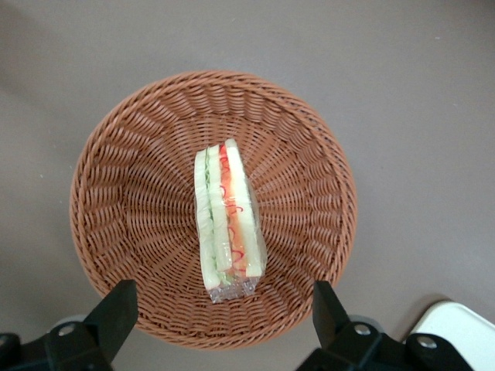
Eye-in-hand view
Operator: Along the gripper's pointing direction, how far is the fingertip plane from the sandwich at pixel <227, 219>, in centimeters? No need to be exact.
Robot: 10
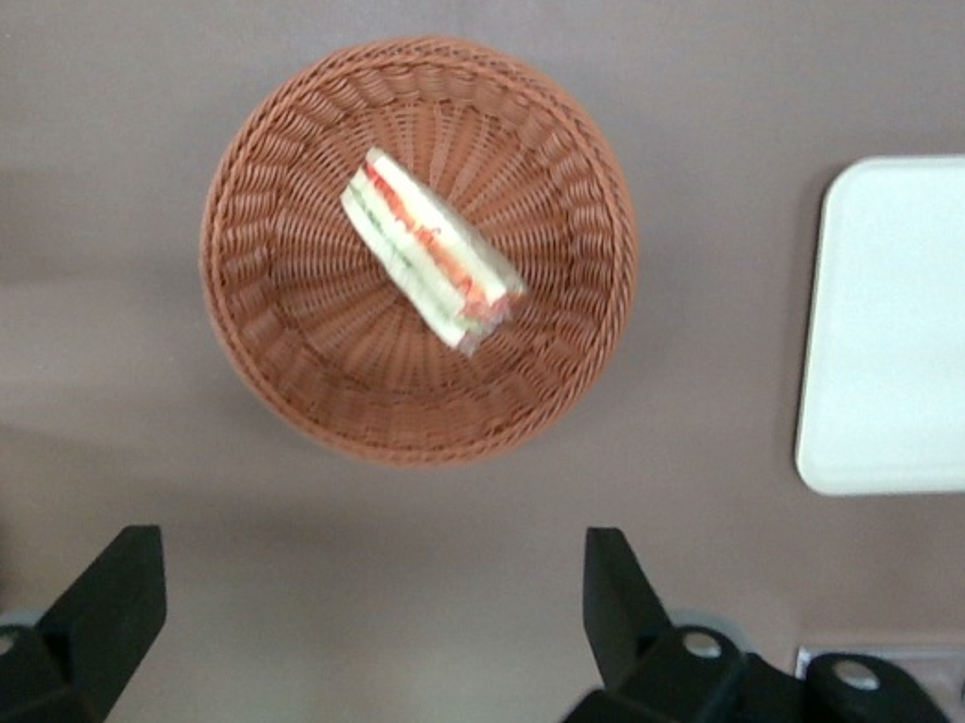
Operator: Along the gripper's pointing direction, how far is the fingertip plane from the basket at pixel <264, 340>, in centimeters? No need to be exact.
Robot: 35
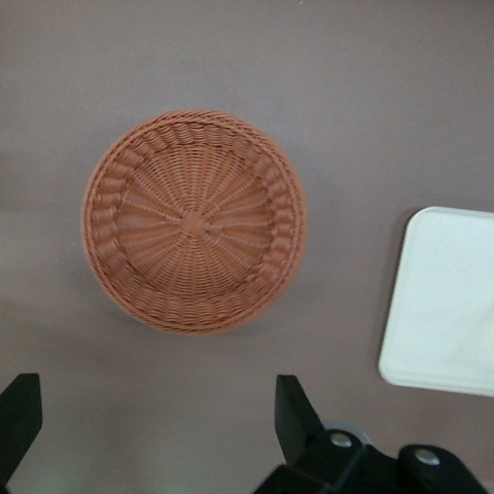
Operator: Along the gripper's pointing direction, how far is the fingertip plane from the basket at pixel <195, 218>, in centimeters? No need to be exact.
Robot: 40
